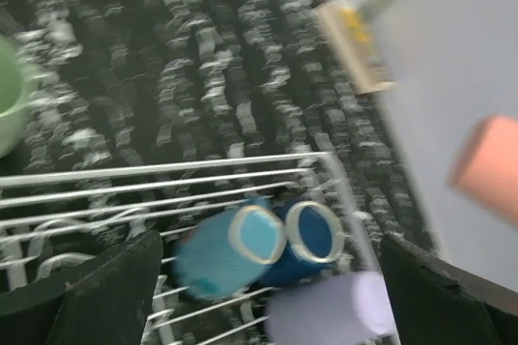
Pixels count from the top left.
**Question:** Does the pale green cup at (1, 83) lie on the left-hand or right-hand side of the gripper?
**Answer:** Left

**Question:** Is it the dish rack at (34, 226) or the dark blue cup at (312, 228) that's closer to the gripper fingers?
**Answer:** The dark blue cup

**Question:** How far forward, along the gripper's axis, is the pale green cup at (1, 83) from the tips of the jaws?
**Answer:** 19.1 centimeters

